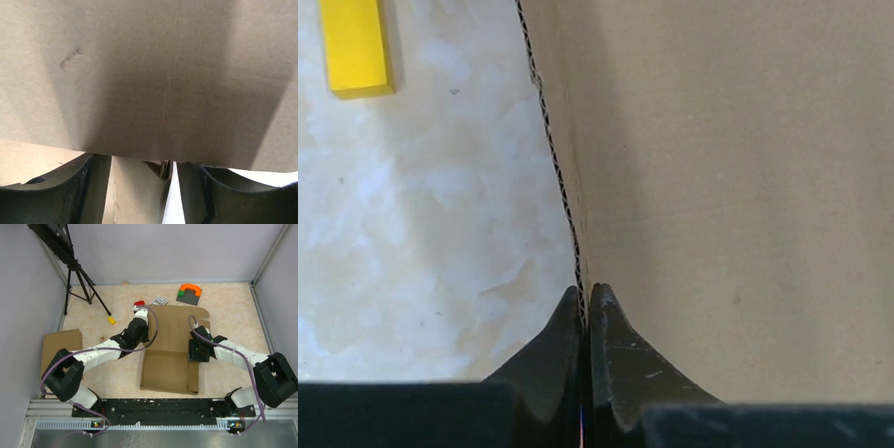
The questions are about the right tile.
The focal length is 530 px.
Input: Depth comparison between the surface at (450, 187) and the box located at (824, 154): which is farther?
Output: That's the surface at (450, 187).
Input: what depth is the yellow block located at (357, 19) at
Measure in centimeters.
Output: Close to 22.9 cm.
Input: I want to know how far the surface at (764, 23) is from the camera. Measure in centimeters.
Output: It's about 21.0 cm away.
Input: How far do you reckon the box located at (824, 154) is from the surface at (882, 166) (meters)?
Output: About 0.024 m, straight-line.
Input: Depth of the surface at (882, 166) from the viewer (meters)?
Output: Roughly 0.208 m from the viewpoint.
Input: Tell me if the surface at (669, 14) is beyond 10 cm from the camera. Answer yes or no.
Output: yes
